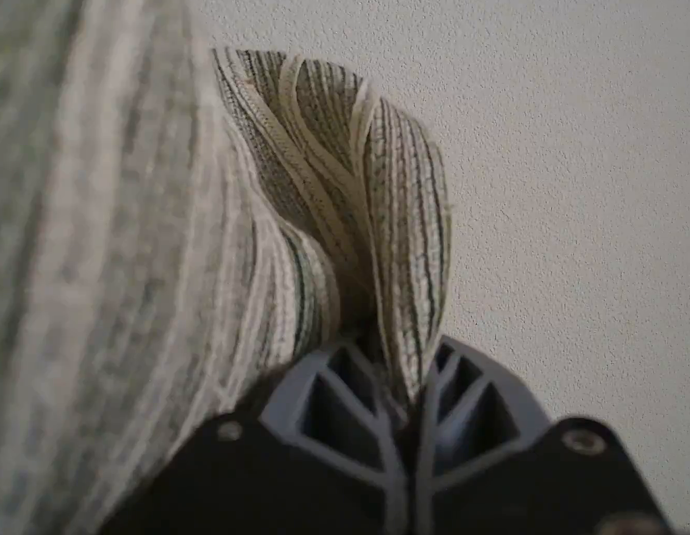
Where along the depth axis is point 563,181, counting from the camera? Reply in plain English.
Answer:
I'd say 17.1 inches.
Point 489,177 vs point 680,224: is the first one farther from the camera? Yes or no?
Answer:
No.
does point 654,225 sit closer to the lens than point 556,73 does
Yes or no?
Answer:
No.
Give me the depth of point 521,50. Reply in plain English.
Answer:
It's 15.6 inches away.
